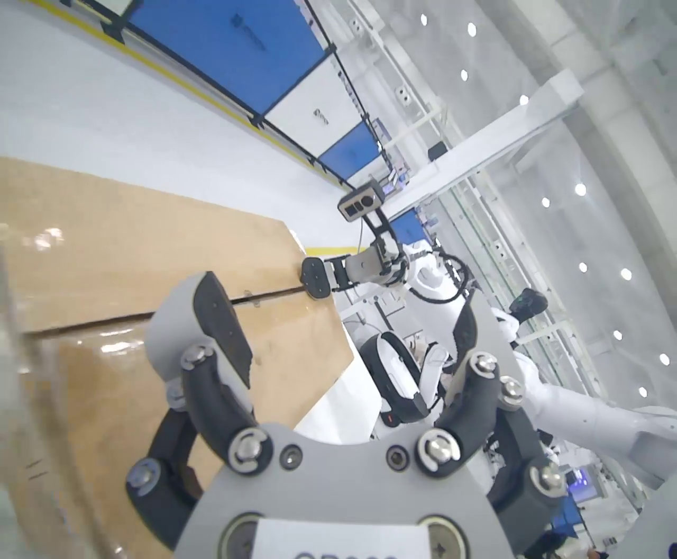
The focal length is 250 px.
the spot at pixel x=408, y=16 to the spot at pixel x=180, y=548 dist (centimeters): 782.4
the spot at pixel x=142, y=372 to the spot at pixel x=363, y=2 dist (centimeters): 803.4
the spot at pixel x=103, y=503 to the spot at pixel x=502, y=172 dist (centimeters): 714.7
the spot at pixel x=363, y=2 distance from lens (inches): 204.6
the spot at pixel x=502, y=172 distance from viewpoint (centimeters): 565.7
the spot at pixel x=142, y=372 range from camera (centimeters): 14.6
